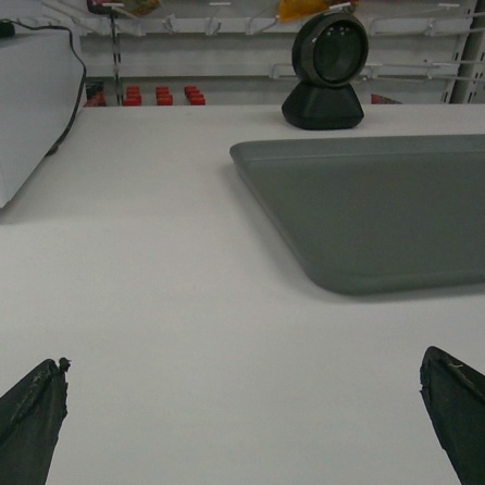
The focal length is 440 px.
What lateral offset do the fingertips have to make up to be aligned with the tray? In inches, please.
4.4 inches to the right.
How far does the TCP still need to travel forward to reach the level of the tray? In inches, please.
8.0 inches.
